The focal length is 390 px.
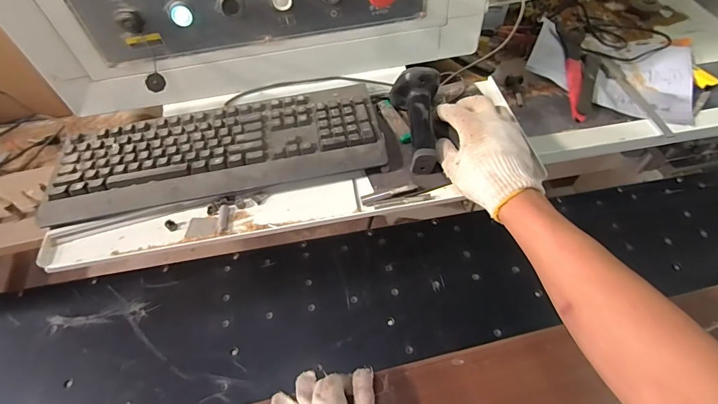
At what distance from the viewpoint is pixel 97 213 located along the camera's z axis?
1.611ft

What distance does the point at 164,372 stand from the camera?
0.593m

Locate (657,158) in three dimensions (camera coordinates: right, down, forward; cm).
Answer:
(63.4, -9.2, 82.0)

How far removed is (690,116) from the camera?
662 mm

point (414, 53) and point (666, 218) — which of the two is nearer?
point (414, 53)

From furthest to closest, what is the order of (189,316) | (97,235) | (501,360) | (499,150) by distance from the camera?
(189,316), (501,360), (97,235), (499,150)

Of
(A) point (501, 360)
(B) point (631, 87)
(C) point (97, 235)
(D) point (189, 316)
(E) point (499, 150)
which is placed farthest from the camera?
(B) point (631, 87)

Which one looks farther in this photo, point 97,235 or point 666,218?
point 666,218

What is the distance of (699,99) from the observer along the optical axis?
68.8 centimetres

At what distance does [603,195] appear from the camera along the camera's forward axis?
0.745 meters

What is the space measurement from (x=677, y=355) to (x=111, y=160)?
0.648 m

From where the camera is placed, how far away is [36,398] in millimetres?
591

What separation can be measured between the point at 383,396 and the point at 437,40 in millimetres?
527

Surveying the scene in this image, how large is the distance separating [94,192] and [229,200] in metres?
0.170

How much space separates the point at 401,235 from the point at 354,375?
0.913 feet

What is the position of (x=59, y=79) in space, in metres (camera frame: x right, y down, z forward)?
(-0.415, -0.171, 0.537)

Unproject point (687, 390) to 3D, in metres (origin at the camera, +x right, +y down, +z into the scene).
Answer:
(0.242, 0.139, 0.285)

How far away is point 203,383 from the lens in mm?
581

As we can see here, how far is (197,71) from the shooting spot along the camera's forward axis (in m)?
0.569

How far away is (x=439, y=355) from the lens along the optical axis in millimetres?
586

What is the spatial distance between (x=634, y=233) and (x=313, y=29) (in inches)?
25.54

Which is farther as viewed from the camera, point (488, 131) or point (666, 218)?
point (666, 218)

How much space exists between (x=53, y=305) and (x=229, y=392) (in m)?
0.365
